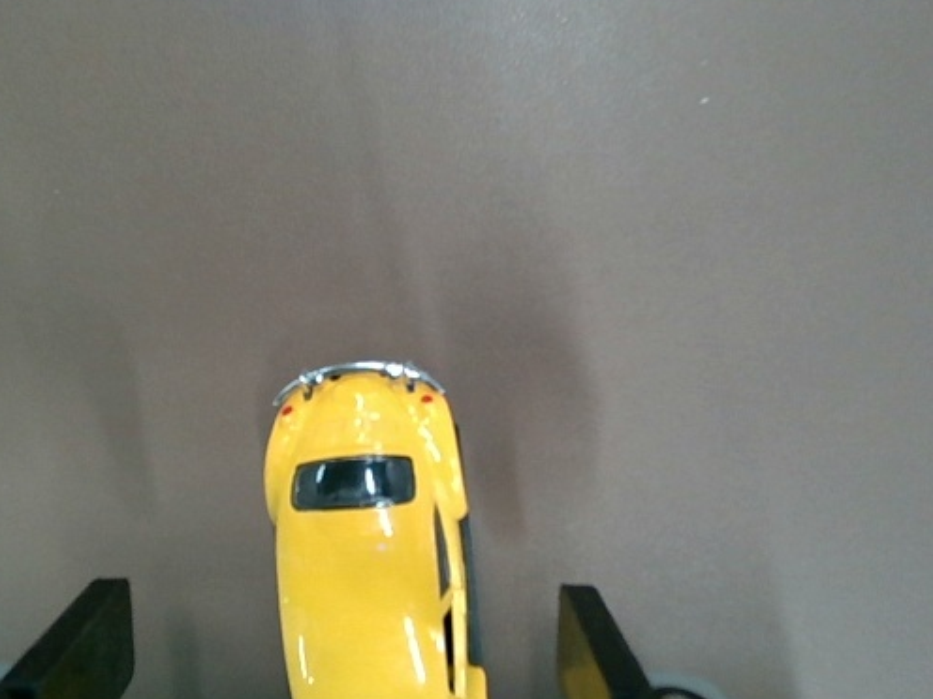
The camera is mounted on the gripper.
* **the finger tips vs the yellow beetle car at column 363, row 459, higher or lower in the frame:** Lower
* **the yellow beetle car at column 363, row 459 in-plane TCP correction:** Right: 3 mm; up: 36 mm
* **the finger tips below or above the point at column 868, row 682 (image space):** Above
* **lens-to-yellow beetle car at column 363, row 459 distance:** 150 mm
